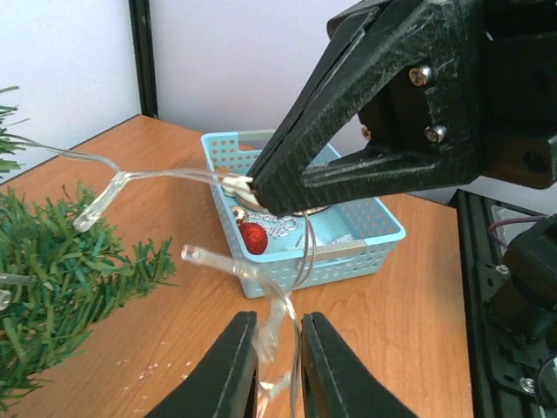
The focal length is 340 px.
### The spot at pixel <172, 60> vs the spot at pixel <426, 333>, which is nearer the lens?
The spot at pixel <426, 333>

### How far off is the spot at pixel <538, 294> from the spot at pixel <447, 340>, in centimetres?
10.9 centimetres

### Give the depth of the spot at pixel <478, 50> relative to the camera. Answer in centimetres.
10.4 centimetres

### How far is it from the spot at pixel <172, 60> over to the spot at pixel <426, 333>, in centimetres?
72.3 centimetres

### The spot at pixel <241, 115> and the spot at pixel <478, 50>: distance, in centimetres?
69.7 centimetres

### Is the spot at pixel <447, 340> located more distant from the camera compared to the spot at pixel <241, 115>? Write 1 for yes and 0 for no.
0

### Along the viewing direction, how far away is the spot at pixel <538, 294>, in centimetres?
36.0 centimetres

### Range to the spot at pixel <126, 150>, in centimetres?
65.5 centimetres

